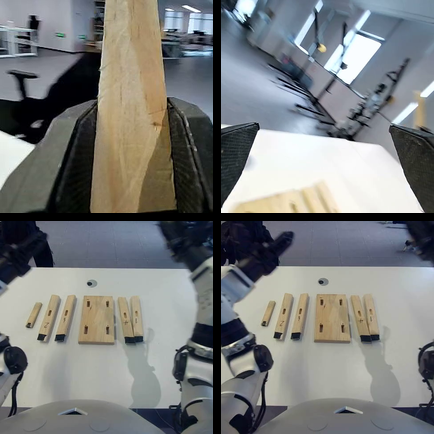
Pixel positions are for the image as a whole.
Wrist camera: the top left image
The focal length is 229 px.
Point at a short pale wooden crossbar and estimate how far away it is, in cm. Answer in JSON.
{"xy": [133, 53], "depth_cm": 10.6}
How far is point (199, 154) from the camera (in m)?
0.06
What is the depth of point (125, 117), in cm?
9.4
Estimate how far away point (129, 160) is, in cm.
8.8
